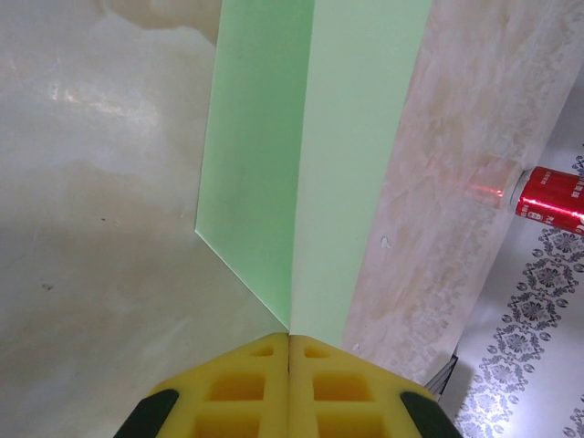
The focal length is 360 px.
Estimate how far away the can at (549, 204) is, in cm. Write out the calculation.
Physical span ≈ 6.5 cm
Edge pixels: (545, 224), (558, 171)
Span in the image = √((558 - 545)² + (224 - 171)²) = 55 px
Depth = focal length · physical span / span in the image = 360 · 6.5 / 55 = 42.5 cm
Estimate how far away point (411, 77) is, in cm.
15.4
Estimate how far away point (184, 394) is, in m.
0.06
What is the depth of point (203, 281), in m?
0.11
